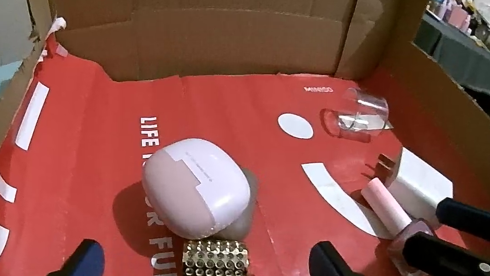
1. Would a 0.02m slot accommodate the pink earbud case widthwise? (yes/no)
No.
2. Depth to the cardboard box, please. Give it in m. Leave out the unit.
0.212
3. distance camera the gold studded block
Give it in m. Leave out the unit.
0.122
4. Estimate how far from the lens the pink earbud case is. Give it in m. Leave out the unit.
0.120
